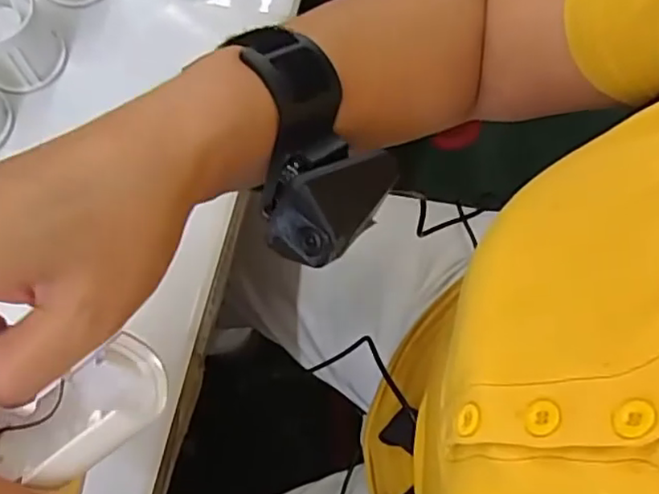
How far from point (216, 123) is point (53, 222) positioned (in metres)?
0.062

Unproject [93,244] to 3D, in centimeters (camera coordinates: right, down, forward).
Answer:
(-7.1, 0.0, 17.8)

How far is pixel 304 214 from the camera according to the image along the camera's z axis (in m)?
0.224

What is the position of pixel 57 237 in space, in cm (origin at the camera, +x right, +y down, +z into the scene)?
(-7.9, -0.2, 17.2)

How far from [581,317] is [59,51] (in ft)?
1.244

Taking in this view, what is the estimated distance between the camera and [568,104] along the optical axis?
31.9cm

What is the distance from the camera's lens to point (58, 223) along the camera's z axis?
0.565ft

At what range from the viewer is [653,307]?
201 mm

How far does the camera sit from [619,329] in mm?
208

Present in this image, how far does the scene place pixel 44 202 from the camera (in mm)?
171

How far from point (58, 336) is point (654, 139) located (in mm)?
205

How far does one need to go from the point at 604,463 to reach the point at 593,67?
6.25 inches

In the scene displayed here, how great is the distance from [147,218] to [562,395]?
152mm

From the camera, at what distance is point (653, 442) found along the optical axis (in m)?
0.188

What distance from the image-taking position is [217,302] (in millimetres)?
389

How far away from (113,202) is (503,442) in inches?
6.27

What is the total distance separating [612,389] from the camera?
0.204m

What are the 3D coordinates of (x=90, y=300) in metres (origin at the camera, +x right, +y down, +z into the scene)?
(-0.072, 0.016, 0.177)
